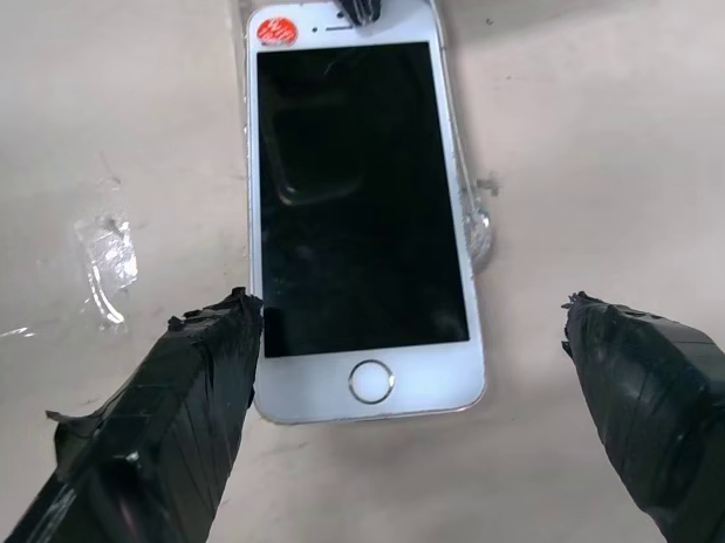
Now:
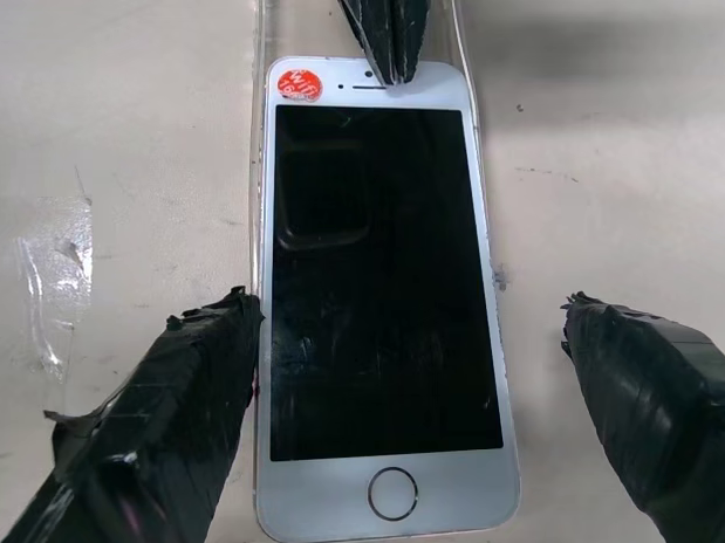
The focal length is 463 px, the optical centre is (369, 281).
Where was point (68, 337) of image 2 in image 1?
[124, 298]
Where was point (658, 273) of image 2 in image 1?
[644, 155]
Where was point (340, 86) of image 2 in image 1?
[314, 29]
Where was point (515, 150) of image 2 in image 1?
[490, 63]
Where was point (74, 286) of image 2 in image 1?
[120, 254]
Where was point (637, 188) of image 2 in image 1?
[615, 77]
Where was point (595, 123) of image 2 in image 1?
[566, 21]
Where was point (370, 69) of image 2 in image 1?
[341, 10]
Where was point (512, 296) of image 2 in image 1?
[504, 199]
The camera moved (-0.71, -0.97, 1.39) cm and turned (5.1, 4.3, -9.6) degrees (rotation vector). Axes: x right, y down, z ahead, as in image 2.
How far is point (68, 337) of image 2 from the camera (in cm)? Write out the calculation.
In image 1: (124, 298)
Lens distortion: small
Without the rotation = (124, 298) rotated by (-5.1, -4.3, 9.6) degrees = (74, 295)
Shift in y = 295 − 337 = -42 px
Pixels from centre = 295 − 281 = 14 px
Depth = (focal length × move down − pixels from centre × move ahead) ÷ shift = (463 × (-0.97) − 14 × 1.39) ÷ (-42) = (-449.11 − 19.46) ÷ (-42) = -468.57 ÷ (-42) = 11.2 cm
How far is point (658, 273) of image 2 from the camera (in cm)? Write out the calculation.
In image 1: (644, 155)
Lens distortion: small
Without the rotation = (644, 155) rotated by (-5.1, -4.3, 9.6) degrees = (608, 244)
Shift in x = 608 − 658 = -50 px
Pixels from centre = 608 − 369 = 239 px
Depth = (focal length × move right − pixels from centre × move ahead) ÷ shift = (463 × (-0.71) − 239 × 1.39) ÷ (-50) = (-328.73 − 332.21) ÷ (-50) = -660.94 ÷ (-50) = 13.2 cm
